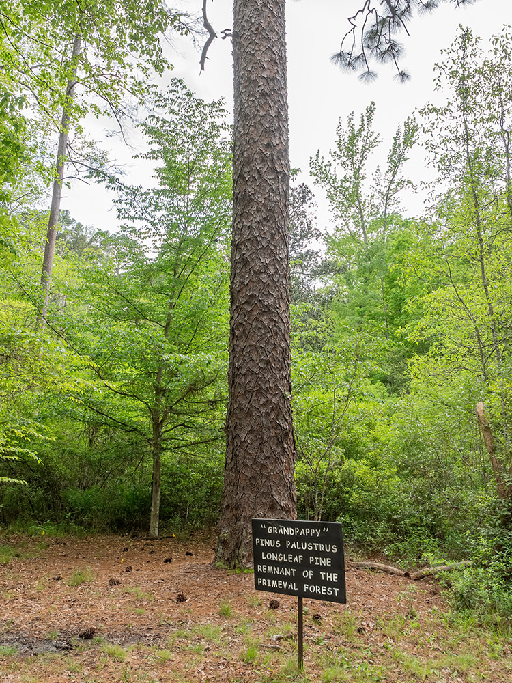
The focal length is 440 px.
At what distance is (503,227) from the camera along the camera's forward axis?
332 inches

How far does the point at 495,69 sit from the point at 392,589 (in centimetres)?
952

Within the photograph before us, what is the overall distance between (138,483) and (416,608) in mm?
6599

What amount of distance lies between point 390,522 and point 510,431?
111 inches

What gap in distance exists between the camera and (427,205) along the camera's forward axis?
10086 mm

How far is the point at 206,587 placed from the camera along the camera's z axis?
413 centimetres

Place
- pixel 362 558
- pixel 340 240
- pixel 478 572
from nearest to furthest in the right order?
1. pixel 478 572
2. pixel 362 558
3. pixel 340 240

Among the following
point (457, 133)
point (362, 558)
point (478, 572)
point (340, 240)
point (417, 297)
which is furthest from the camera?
point (340, 240)

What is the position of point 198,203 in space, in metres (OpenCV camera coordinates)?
(-0.93, -2.26, 7.21)

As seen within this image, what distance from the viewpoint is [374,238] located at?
65.4 ft

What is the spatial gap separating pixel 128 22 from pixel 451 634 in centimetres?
922

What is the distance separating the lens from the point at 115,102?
7449mm

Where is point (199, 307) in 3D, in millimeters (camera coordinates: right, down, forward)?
(-883, -530, 6926)

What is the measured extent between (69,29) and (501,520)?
9403mm

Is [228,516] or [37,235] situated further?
[37,235]

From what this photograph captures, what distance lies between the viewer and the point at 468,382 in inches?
287

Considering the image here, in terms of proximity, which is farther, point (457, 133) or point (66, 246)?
point (66, 246)

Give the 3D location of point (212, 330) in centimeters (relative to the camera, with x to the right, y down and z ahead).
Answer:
(-73, -18, 747)

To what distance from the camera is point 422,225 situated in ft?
32.2

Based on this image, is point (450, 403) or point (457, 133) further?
point (457, 133)

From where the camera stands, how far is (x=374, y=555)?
7207 millimetres

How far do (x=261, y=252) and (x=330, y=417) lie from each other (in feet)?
8.76

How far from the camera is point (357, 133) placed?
68.7 ft
